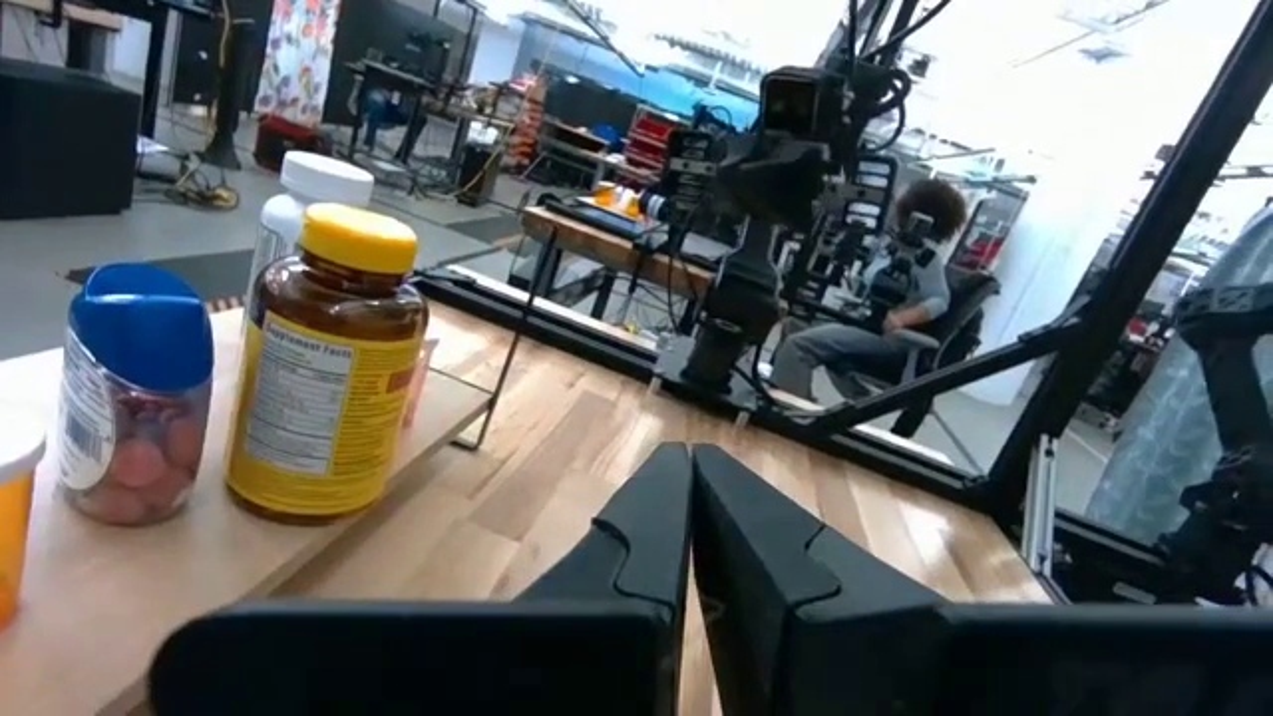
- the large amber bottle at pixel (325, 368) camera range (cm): 27
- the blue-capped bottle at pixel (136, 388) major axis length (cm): 10
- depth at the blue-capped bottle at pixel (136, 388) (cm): 24
